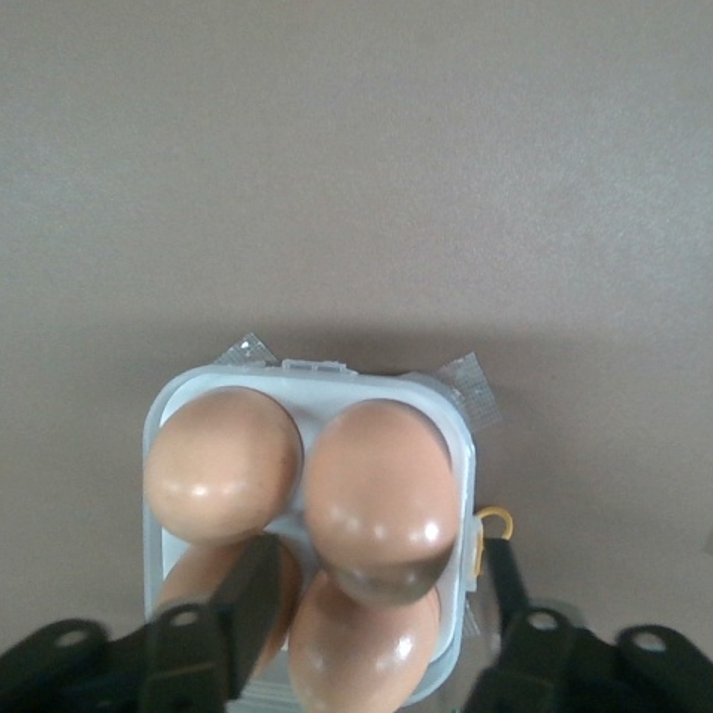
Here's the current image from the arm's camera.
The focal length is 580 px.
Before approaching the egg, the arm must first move 4 millimeters left and 10 millimeters down.
